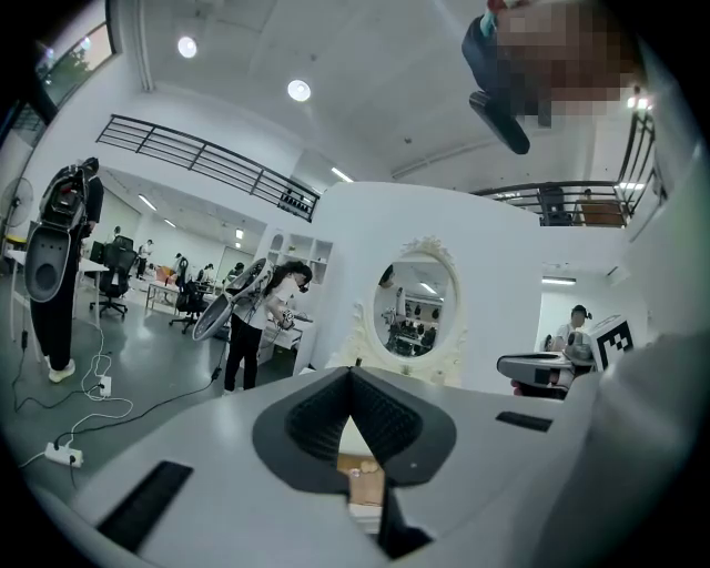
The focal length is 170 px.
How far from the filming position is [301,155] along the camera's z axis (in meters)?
3.962

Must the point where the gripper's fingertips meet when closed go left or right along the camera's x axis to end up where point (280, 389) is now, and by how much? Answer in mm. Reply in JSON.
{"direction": "left", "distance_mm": 45}

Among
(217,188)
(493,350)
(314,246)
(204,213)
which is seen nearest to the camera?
(493,350)

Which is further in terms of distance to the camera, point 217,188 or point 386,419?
point 217,188

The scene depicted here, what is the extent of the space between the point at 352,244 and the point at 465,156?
15.622ft

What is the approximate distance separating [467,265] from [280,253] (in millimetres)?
2191

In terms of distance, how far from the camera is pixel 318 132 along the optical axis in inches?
138.52

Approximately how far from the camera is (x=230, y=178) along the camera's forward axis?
2770 mm

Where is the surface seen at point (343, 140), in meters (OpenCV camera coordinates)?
(-0.279, -4.006, 3.831)

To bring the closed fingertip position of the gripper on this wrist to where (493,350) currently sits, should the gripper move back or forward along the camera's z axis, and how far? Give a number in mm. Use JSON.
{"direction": "forward", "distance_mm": 678}

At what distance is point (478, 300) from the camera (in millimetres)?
941

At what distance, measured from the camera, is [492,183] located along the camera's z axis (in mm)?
4062

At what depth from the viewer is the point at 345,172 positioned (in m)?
4.772

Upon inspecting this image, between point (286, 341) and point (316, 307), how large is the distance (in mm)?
882

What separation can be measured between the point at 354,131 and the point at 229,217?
4008mm

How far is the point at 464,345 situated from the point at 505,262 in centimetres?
63.0

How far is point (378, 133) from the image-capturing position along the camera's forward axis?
12.077ft

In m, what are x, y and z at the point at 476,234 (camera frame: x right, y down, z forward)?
(0.918, -0.367, 1.061)

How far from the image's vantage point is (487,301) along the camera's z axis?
2.944 ft

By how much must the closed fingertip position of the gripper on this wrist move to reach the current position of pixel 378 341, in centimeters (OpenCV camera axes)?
(11.7, 22.9, 68.1)

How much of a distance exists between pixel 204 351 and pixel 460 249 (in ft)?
10.282

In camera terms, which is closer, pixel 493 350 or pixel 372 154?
pixel 493 350

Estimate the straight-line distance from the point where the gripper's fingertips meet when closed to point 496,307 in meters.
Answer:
1.149

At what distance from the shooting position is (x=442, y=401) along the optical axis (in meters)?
0.061

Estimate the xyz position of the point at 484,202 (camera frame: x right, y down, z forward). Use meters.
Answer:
(1.044, -0.650, 1.061)

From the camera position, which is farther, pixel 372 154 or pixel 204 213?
pixel 372 154

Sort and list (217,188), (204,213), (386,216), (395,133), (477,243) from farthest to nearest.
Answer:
(395,133) > (204,213) > (217,188) > (386,216) > (477,243)
